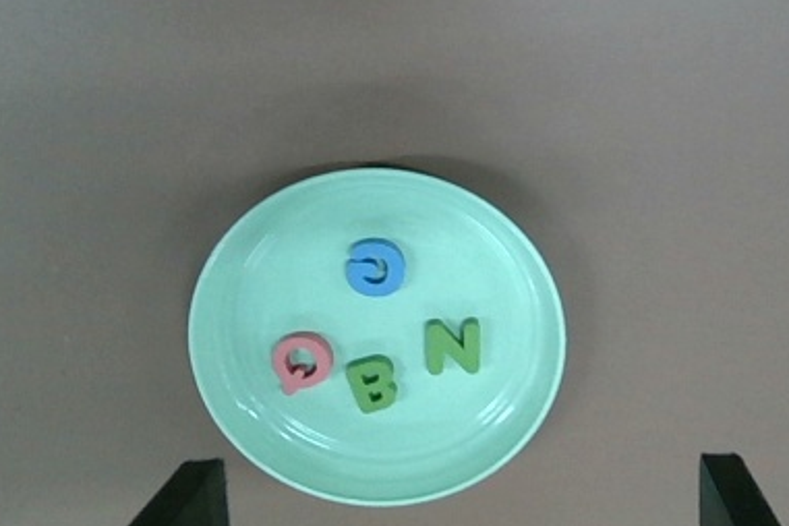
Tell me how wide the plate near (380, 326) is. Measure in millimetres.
approximately 198 millimetres
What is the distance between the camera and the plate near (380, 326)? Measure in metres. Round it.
approximately 0.45 metres
